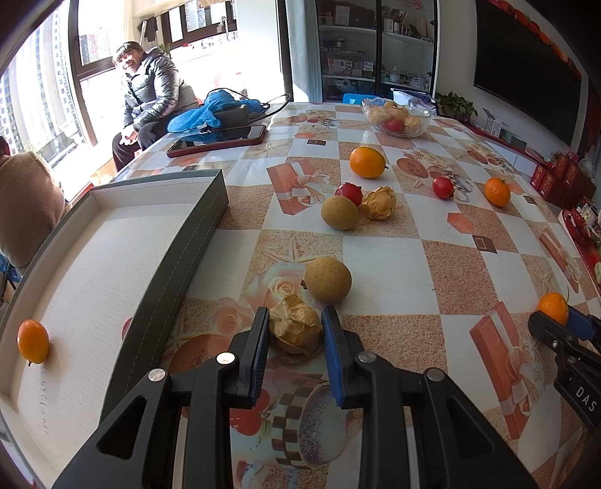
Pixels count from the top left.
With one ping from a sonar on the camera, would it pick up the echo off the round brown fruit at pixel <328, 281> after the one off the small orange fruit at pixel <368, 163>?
No
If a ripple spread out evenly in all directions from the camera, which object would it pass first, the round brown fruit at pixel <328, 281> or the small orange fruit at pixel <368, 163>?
The round brown fruit
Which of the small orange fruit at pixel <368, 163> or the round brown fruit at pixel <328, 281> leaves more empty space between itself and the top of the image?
The round brown fruit
